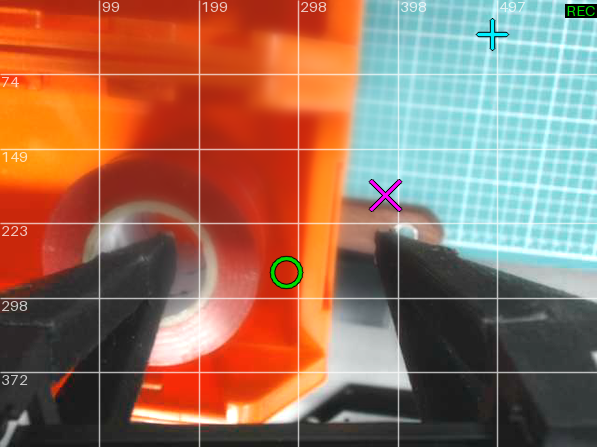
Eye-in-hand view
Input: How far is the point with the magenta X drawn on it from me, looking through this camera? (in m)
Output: 0.452
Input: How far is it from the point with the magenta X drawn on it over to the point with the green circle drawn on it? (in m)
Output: 0.244
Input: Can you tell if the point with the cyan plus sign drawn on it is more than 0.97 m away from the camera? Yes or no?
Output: No
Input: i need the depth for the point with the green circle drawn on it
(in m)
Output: 0.223
